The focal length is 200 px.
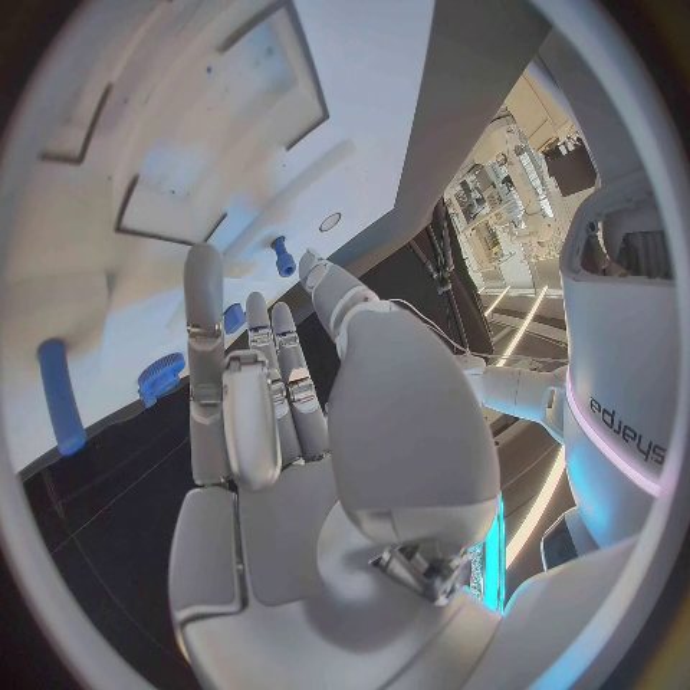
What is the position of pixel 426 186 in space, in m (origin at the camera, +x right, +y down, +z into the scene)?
(0.123, -0.177, 0.220)

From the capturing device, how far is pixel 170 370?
0.168m

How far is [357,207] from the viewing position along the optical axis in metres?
0.171

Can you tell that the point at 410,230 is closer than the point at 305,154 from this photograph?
No

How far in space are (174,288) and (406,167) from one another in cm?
20.7

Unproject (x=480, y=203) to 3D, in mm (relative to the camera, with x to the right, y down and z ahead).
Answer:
(2156, -1698, 2152)

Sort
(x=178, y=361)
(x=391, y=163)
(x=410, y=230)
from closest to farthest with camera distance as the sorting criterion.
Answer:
(x=391, y=163) < (x=178, y=361) < (x=410, y=230)

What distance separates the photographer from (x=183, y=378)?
0.921ft

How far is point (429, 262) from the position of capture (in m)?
0.628

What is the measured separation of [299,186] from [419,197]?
0.238 meters

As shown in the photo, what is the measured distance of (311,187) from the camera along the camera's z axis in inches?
4.06

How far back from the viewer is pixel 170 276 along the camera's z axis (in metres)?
0.087

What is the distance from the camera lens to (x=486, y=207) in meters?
2.123

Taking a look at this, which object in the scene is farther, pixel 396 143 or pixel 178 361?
pixel 178 361

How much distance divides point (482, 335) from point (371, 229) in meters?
1.431

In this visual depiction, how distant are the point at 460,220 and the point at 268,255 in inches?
138.20

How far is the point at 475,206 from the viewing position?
7.359ft

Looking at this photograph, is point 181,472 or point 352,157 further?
point 181,472

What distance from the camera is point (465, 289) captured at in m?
1.248

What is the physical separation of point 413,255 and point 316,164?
644 mm

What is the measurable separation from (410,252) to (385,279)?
123 mm

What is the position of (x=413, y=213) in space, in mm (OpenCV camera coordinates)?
(142, -197, 318)

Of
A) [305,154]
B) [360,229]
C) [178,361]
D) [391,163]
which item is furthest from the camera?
[360,229]
